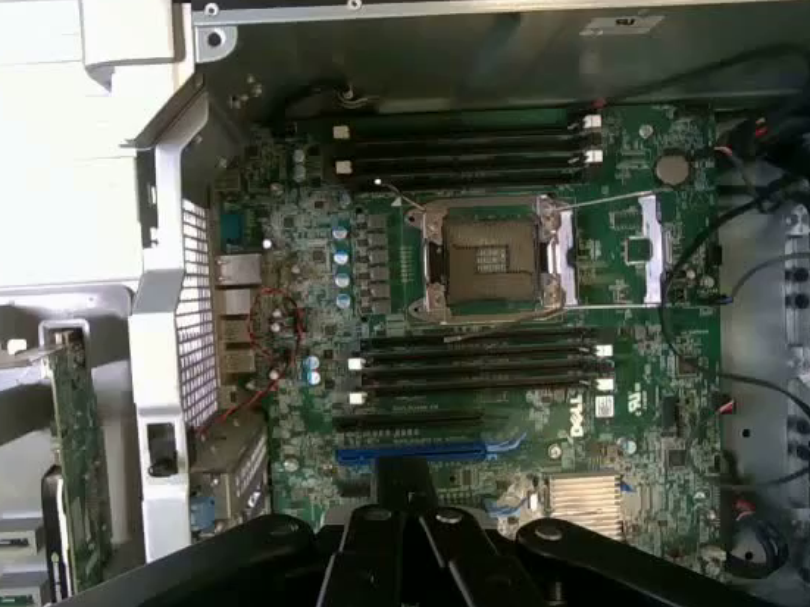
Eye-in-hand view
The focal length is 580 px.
Operator: Is the cpu socket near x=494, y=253 more than 0.047 meters wide? (Y/N)
Robot: Y
Operator: the move from the motherboard near x=438, y=279 to the cpu socket near x=494, y=253 in camera left/right, up/down, forward/back? I need it in m.
Robot: right: 0.034, up: 0.016 and back: 0.001
